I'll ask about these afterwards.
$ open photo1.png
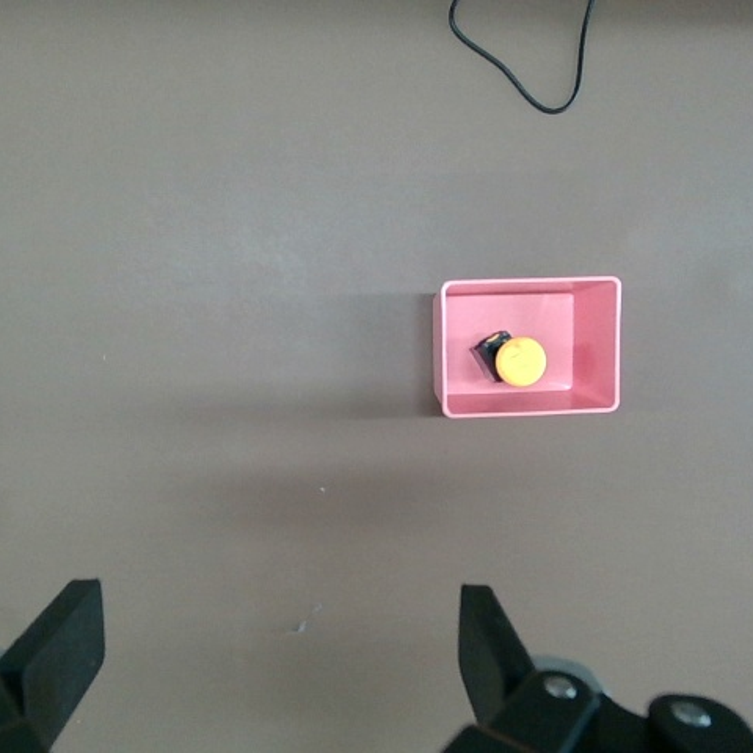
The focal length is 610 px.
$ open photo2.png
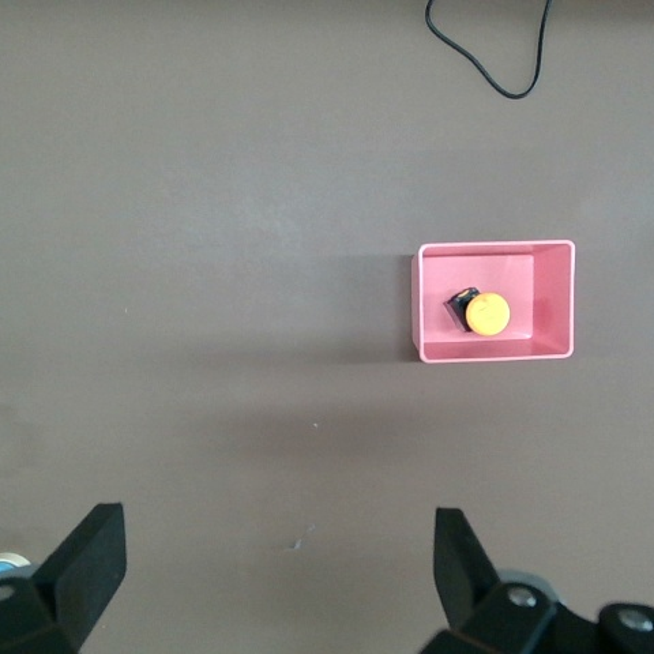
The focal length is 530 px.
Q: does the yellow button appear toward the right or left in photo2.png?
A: right
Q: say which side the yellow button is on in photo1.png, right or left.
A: right
